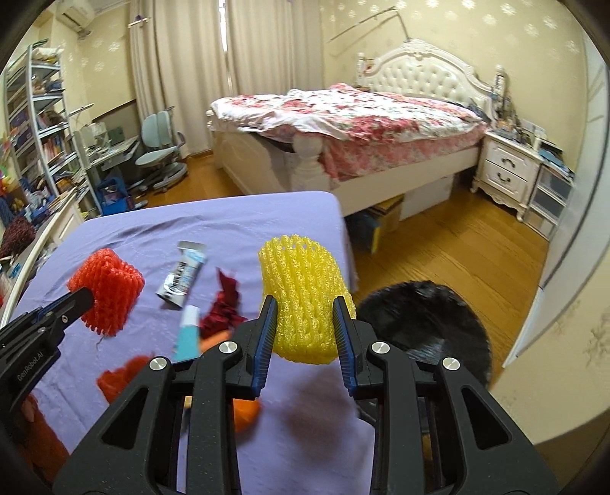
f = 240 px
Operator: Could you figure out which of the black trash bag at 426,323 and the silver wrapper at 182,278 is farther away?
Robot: The black trash bag.
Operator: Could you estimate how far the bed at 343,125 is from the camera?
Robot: It's 72 centimeters away.
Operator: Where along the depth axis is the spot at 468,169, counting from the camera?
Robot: 162 centimeters from the camera.
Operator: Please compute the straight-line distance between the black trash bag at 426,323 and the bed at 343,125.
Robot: Looks like 66 centimeters.
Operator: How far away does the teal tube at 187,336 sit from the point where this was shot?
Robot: Somewhere near 18 centimeters.
